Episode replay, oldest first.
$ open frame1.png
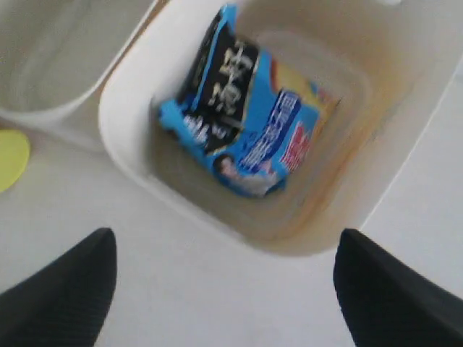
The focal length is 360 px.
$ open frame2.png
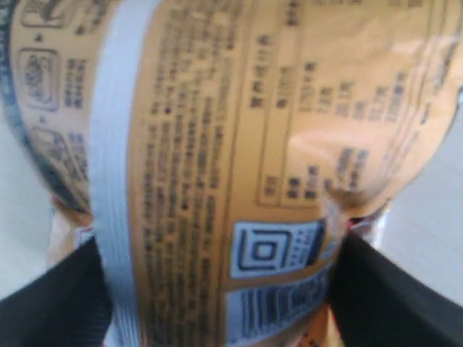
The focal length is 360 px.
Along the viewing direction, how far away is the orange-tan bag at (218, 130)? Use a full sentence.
The camera sees the orange-tan bag at (218, 130) at a depth of 69 mm.

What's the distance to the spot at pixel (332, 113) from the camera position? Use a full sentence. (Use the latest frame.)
Along the camera's viewing axis, the spot at pixel (332, 113) is 68 mm out.

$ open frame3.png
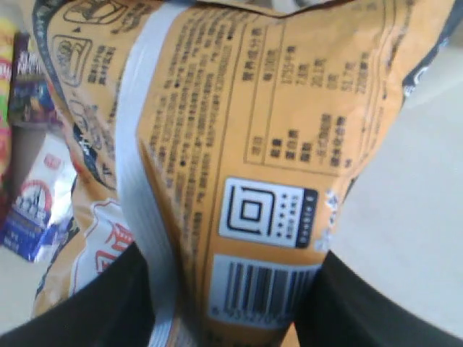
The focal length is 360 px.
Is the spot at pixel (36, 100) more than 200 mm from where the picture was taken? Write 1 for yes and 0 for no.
1

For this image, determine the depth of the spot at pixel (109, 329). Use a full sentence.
The distance between the lens and the spot at pixel (109, 329) is 61 mm.

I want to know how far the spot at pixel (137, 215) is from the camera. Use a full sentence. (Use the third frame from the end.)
The spot at pixel (137, 215) is at a depth of 354 mm.

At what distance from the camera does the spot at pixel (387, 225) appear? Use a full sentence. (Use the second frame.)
In camera coordinates, the spot at pixel (387, 225) has a depth of 127 mm.

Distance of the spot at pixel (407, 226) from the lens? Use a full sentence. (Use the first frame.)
The distance from the camera to the spot at pixel (407, 226) is 339 mm.

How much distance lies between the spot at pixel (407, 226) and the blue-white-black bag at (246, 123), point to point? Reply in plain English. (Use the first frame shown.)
Straight-line distance, the spot at pixel (407, 226) to the blue-white-black bag at (246, 123): 190 mm.

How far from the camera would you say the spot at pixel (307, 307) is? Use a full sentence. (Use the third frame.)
The camera is separated from the spot at pixel (307, 307) by 85 mm.

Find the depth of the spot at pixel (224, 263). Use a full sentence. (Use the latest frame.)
The spot at pixel (224, 263) appears at a camera distance of 74 mm.

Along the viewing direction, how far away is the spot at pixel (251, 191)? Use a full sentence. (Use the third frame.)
Seen from the camera, the spot at pixel (251, 191) lies at a depth of 71 mm.

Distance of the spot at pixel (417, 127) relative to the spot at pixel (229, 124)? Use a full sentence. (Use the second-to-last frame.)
A string stretched from the spot at pixel (229, 124) to the spot at pixel (417, 127) would measure 38 mm.

